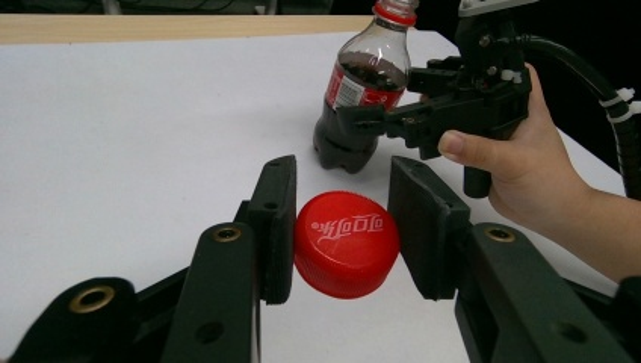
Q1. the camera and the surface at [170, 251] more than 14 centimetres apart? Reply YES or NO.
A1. YES

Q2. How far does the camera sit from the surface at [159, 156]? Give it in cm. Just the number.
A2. 27.8

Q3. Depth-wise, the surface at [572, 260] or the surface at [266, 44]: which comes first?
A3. surface at [572, 260]

